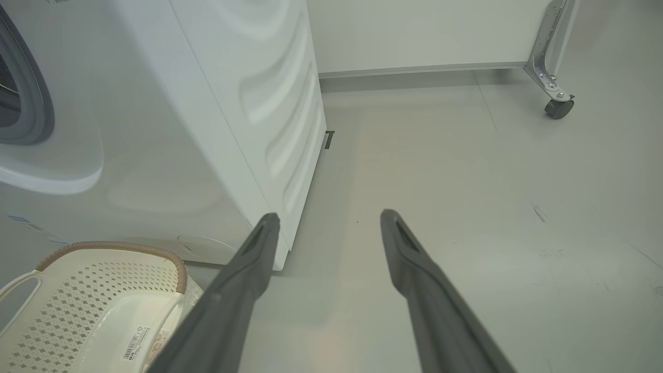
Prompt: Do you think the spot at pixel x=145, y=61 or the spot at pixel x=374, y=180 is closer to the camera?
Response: The spot at pixel x=145, y=61 is closer to the camera.

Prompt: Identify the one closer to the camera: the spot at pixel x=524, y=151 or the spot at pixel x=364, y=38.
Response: That's the spot at pixel x=524, y=151.

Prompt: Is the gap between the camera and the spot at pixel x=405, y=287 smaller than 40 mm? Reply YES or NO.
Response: NO

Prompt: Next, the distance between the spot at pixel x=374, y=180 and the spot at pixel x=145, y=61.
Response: roughly 484 mm

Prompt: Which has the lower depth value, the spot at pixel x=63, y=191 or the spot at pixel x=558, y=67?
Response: The closer one is the spot at pixel x=63, y=191.

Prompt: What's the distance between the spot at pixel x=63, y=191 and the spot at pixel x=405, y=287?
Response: I get 505 mm.

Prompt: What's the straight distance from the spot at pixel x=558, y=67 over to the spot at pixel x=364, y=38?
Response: Straight line: 559 mm.

